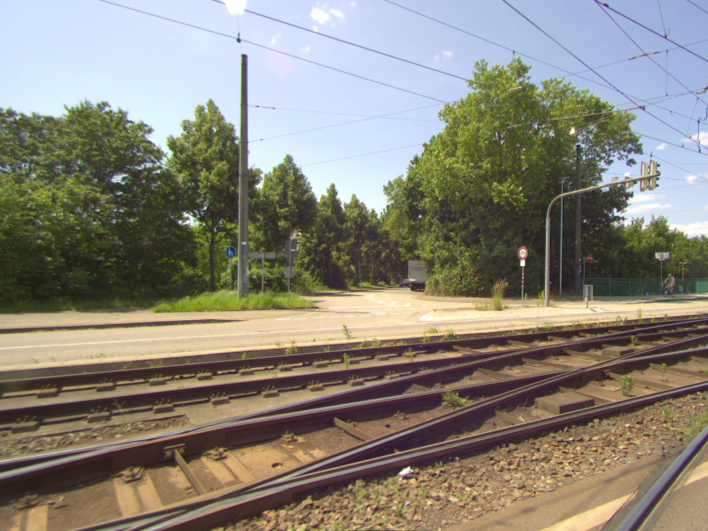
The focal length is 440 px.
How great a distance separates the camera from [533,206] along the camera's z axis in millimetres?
34325

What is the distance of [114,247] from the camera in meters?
24.5

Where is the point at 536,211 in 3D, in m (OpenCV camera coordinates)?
(15.88, -4.52, 36.85)

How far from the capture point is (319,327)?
12.4 meters

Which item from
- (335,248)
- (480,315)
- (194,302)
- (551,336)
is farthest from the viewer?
(335,248)

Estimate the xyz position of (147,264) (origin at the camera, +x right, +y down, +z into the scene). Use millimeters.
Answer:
(-11786, -60, 25817)

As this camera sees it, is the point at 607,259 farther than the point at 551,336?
Yes

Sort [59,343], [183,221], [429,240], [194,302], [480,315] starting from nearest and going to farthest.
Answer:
[59,343]
[480,315]
[194,302]
[183,221]
[429,240]

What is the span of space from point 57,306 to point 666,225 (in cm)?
4545

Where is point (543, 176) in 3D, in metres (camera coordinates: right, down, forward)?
(13.87, -6.27, 31.05)

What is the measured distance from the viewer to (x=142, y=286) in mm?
24006

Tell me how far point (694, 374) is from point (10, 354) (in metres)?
12.1

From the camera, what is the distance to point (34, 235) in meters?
19.4

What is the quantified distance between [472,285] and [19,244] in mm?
27840

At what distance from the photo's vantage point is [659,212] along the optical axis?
3906 centimetres

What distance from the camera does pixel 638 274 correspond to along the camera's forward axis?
36876mm

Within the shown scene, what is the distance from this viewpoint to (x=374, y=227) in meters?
62.3

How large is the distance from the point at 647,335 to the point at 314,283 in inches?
1492

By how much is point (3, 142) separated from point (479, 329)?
80.6 ft

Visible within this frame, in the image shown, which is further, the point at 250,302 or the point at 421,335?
the point at 250,302

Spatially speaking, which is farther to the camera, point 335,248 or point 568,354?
point 335,248

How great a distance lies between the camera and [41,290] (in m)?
20.1

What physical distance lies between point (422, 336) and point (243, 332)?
478 centimetres
